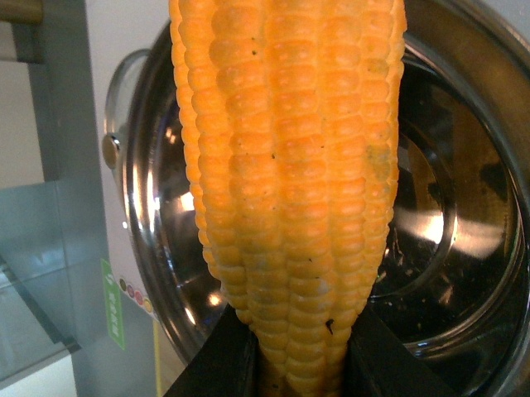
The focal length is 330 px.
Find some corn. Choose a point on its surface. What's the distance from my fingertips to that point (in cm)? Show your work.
Where the fingertips would meet: at (291, 276), depth ≈ 10.0 cm
Corn: at (287, 83), depth ≈ 5.9 cm
Ahead = object depth − fingertip depth = 5.9 − 10.0 = -4.1 cm
Right of the fingertips ≈ -0.4 cm
Down from the fingertips ≈ -4.4 cm
Distance = √(ahead² + right² + down²) = √((-4.1)² + (-0.4)² + (-4.4)²) = 6.0 cm
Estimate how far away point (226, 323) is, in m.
0.070
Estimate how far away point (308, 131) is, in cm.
5.9
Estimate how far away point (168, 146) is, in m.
0.213
